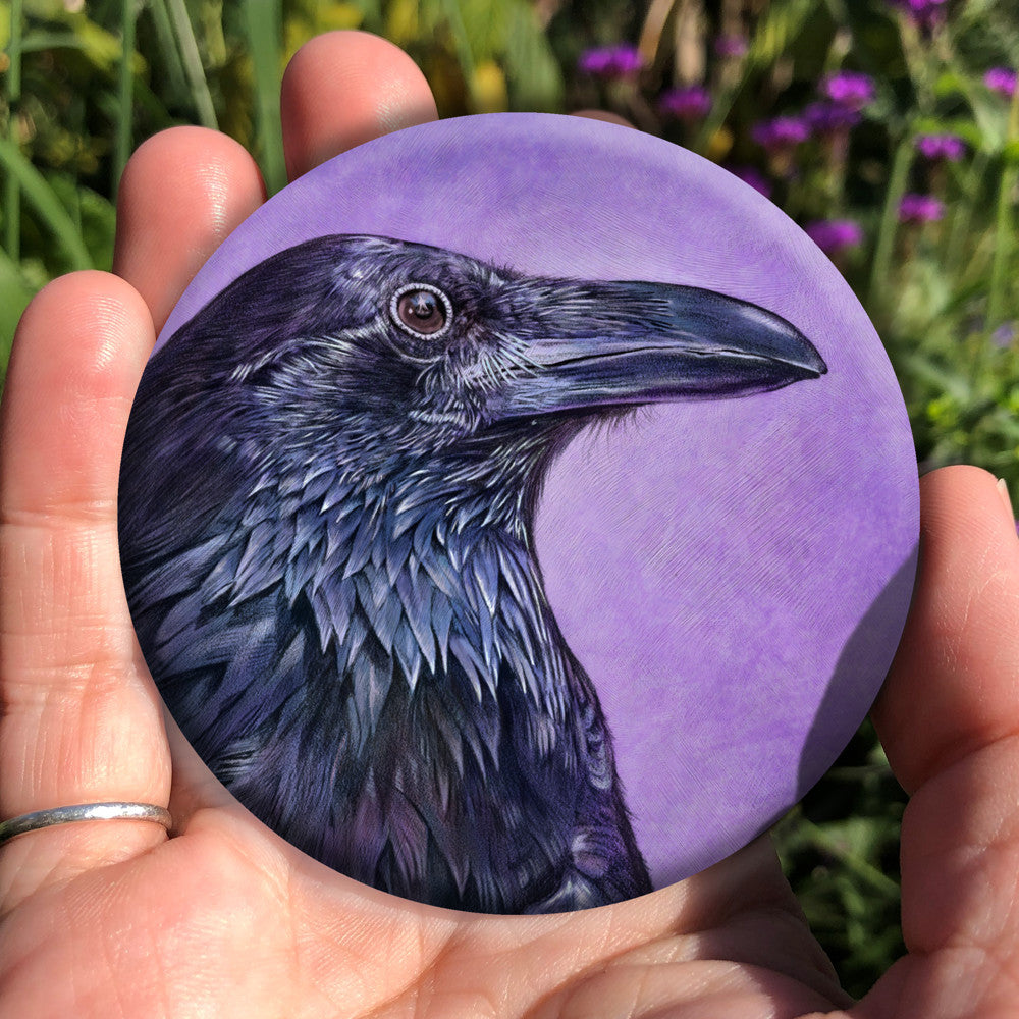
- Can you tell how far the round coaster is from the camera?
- 0.163 m
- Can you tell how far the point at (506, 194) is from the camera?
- 0.170 m
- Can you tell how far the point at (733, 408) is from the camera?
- 0.162 m
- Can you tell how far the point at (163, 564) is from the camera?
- 0.167 m
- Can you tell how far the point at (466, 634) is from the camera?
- 0.163 m
